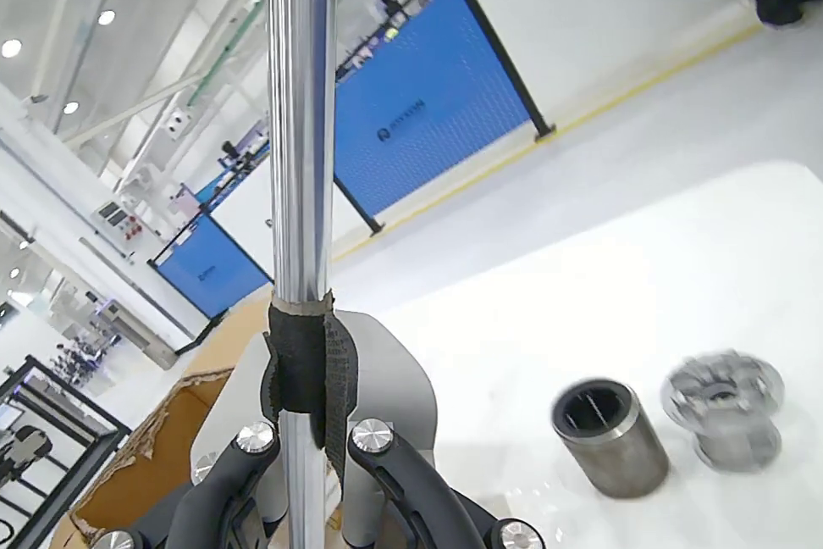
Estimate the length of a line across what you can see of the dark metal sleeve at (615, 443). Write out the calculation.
Physical span: about 8.4 cm
Edges: (577, 384), (648, 494)
Apparent span = sqrt((648 - 577)^2 + (494 - 384)^2) = 131 px
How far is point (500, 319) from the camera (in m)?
0.49
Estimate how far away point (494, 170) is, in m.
2.87
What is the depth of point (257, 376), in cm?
10.6
